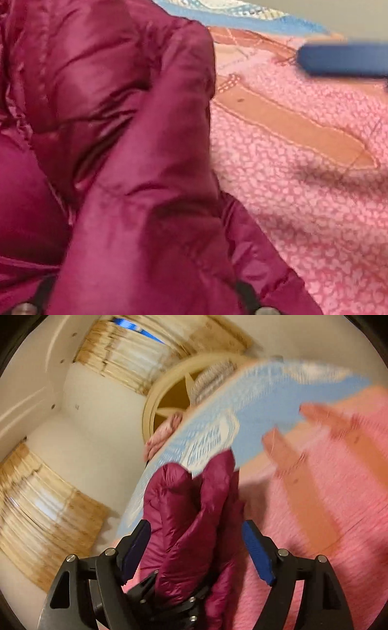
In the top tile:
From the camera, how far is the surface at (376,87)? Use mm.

278

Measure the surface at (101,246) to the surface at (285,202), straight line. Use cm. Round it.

12

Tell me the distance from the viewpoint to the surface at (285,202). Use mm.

170

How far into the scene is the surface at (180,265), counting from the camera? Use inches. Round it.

3

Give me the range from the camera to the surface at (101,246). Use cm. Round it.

7

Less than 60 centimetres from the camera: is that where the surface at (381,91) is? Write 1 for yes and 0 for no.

1

